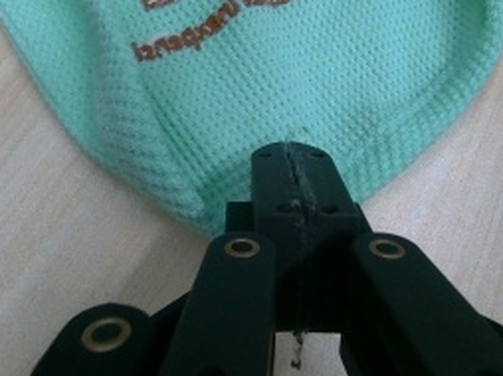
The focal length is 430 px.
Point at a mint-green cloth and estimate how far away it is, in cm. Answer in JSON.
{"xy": [222, 34], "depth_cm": 12.6}
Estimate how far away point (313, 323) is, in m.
0.075
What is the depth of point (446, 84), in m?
0.129
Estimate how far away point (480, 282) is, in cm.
11.6
